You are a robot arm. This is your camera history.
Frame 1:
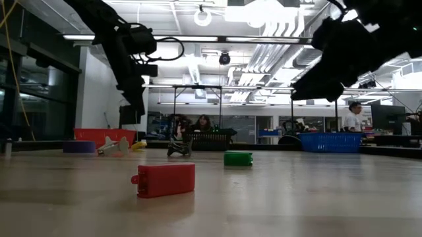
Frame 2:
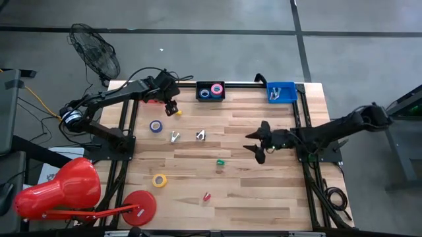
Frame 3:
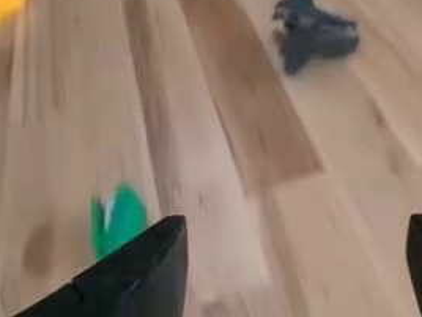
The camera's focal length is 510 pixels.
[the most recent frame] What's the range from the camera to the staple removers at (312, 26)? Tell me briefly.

I'd estimate 31.7 cm.

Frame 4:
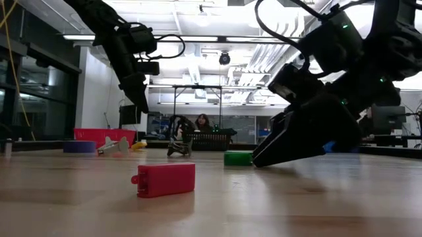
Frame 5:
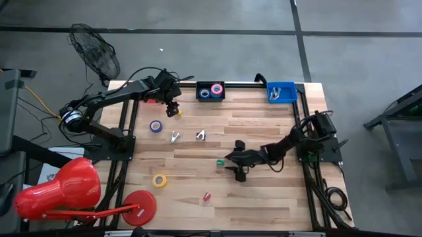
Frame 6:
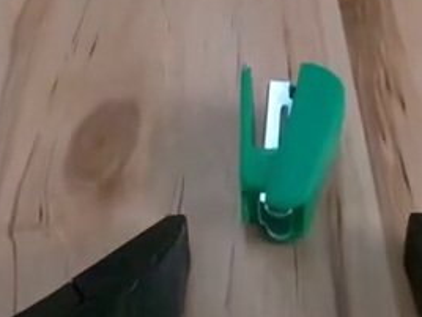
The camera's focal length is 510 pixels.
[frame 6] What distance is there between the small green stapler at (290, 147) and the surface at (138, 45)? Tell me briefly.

Approximately 6.3 cm.

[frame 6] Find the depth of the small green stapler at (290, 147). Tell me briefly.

Roughly 10.3 cm.

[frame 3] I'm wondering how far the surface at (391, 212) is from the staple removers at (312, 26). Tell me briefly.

Just about 13.8 cm.

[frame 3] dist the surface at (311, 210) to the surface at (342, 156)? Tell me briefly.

Somewhere around 3.7 cm.

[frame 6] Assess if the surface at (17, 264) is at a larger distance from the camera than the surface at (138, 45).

no

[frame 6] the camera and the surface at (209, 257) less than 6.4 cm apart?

no

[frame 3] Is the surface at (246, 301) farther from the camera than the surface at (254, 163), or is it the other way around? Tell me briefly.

Probably the surface at (254, 163).

